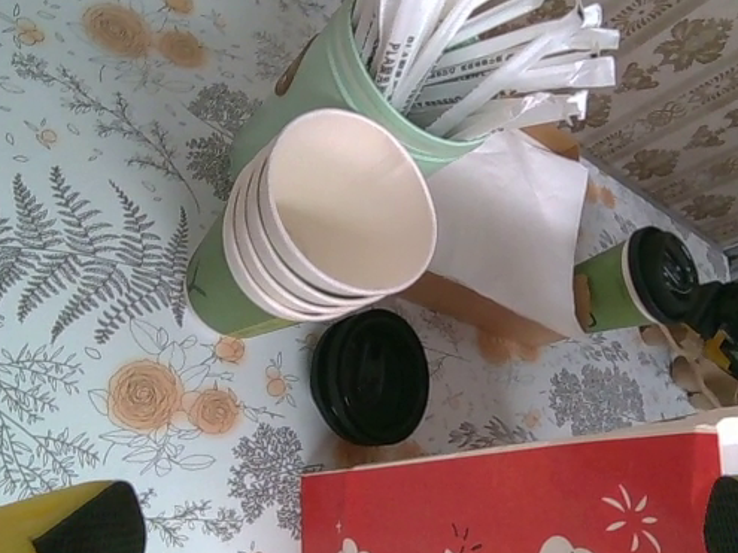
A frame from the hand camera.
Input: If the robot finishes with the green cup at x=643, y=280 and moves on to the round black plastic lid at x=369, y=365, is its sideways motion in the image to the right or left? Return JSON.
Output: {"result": "left"}
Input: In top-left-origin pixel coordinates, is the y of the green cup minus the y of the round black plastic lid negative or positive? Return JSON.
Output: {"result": "negative"}
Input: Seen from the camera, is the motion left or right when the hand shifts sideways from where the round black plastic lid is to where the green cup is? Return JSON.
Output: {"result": "right"}
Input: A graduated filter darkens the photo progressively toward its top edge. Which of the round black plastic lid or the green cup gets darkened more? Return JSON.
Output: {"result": "the green cup"}
